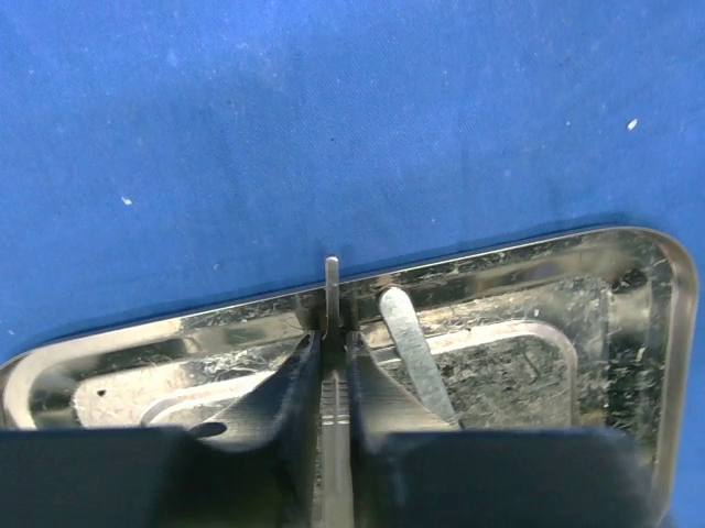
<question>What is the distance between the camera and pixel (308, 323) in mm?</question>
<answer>146</answer>
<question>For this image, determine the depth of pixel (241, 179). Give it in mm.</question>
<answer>126</answer>
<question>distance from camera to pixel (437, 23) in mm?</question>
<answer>116</answer>
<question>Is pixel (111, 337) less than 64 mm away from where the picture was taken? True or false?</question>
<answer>false</answer>
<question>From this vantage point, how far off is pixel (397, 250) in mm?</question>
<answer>139</answer>
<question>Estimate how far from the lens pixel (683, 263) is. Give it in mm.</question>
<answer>145</answer>
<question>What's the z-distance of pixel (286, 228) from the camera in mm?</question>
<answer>133</answer>
